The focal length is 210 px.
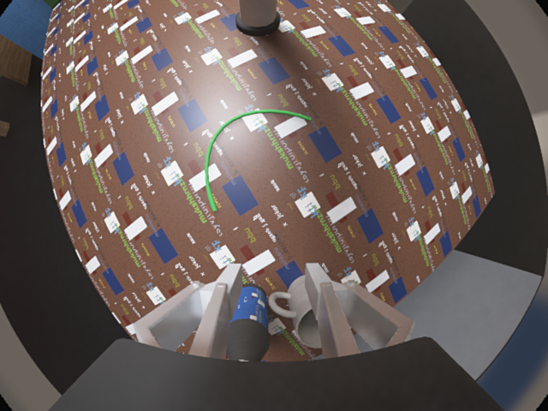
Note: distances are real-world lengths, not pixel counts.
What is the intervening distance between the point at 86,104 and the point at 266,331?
56.9 cm

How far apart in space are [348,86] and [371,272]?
13.72 inches

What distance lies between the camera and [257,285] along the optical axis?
328 mm

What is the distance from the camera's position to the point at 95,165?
0.30m

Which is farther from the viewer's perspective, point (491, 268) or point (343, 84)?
point (491, 268)

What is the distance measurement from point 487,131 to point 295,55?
205.8cm

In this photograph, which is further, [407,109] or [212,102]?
[407,109]

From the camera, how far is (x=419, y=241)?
347 mm

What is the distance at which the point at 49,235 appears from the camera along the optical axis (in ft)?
2.89

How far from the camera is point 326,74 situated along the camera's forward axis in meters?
0.32

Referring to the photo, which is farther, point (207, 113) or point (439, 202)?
point (439, 202)

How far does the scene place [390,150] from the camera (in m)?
0.33

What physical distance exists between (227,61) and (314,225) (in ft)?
1.09

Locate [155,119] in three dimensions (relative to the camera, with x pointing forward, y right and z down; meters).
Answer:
(0.306, -0.212, -0.154)

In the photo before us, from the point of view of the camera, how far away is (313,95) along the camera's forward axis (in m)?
0.32

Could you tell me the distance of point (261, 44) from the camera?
309 millimetres

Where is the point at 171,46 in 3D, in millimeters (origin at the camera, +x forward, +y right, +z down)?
(297, -209, -324)

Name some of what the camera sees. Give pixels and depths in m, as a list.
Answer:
- bottle [249, 326]: 0.206 m
